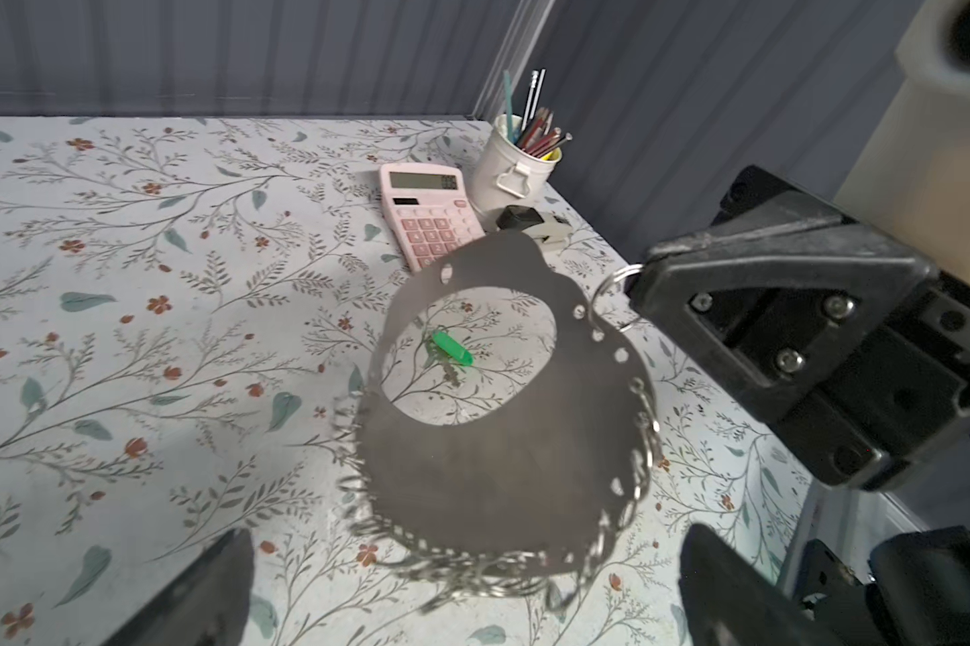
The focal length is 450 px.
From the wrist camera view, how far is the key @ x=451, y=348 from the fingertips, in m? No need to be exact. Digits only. 0.34
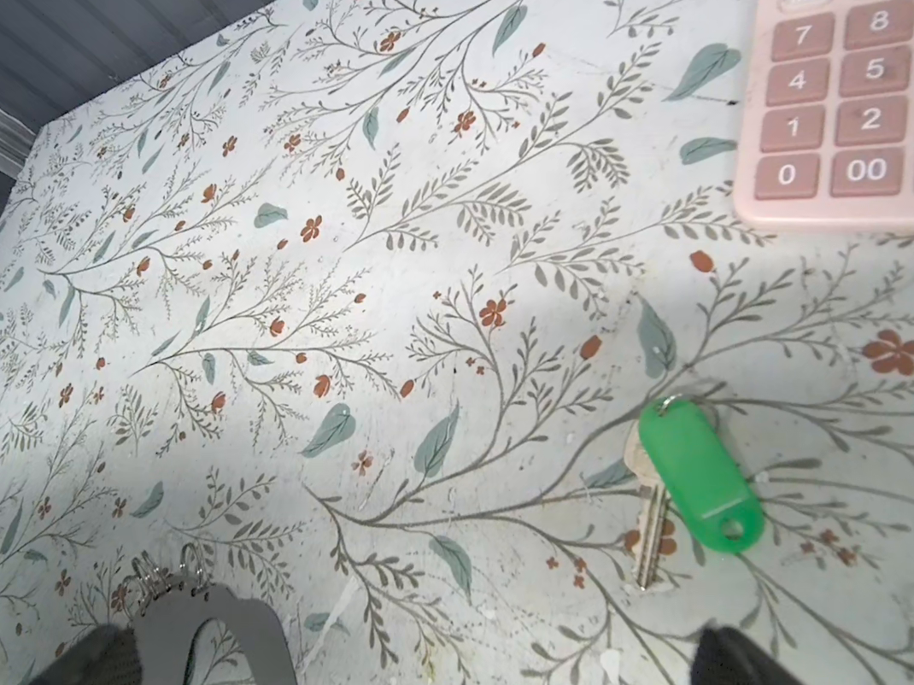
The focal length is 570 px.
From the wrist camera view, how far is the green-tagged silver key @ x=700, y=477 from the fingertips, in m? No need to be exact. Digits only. 0.13
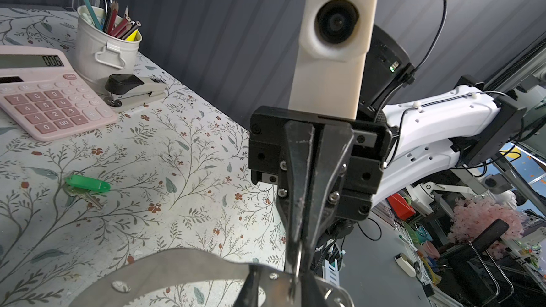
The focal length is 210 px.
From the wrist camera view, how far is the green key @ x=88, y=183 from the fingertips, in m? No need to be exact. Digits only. 0.33
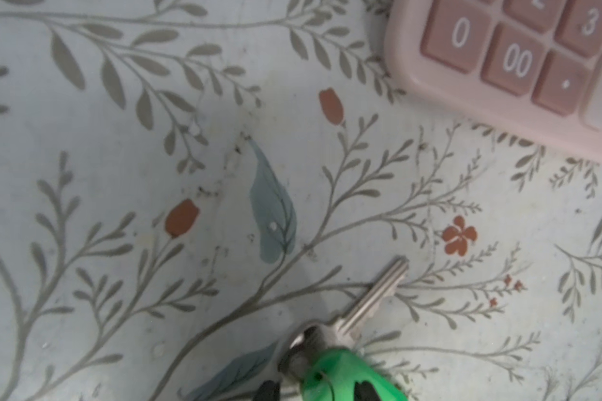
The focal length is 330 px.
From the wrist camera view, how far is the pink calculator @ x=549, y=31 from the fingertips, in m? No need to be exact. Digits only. 0.12
